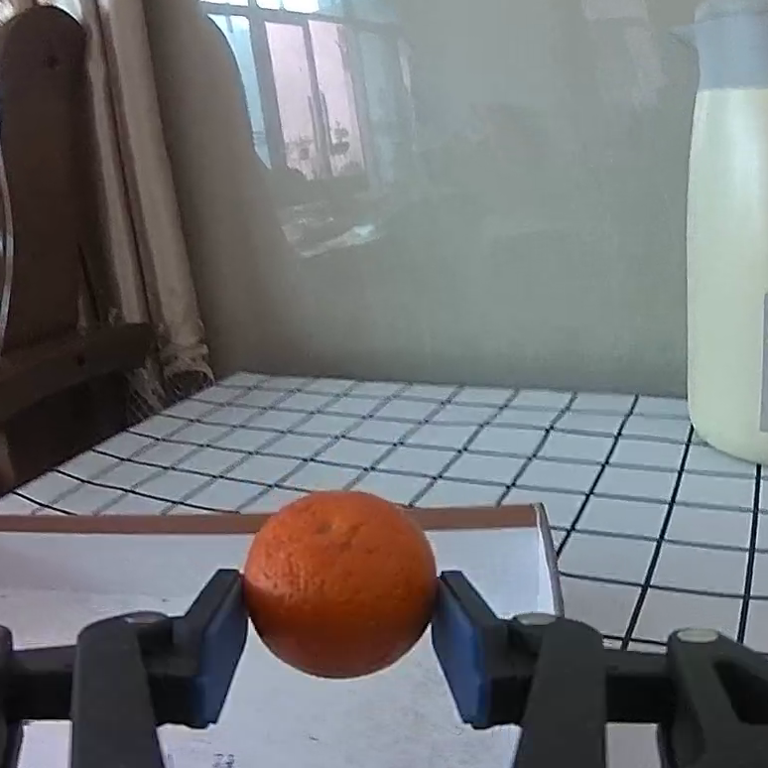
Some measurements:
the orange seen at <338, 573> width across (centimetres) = 3.2
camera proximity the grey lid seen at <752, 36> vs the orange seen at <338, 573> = orange
